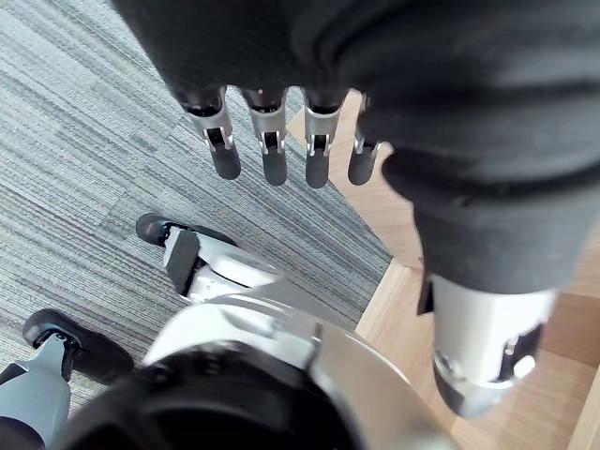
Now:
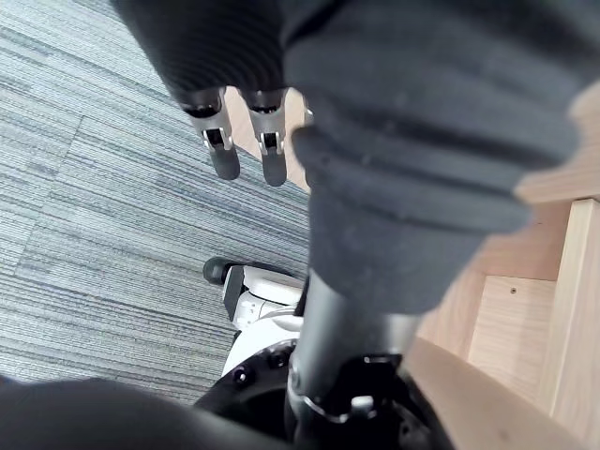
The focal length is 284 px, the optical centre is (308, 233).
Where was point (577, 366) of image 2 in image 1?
out of view
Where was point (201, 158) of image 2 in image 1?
hidden
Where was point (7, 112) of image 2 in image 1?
[124, 83]
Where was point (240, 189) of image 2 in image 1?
[304, 204]
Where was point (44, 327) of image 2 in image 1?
[107, 289]
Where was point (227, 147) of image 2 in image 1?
on the gripper
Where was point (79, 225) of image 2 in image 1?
[163, 203]
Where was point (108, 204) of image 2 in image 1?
[192, 190]
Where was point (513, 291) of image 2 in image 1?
hidden
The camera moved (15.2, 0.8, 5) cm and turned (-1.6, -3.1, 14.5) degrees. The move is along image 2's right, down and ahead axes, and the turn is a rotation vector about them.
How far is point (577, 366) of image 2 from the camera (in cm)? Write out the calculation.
In image 1: out of view, so can't triangulate
Depth by eye ≈ 24.0 cm
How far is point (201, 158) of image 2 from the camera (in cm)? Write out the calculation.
In image 1: hidden, so can't triangulate
Depth by eye ≈ 58.1 cm
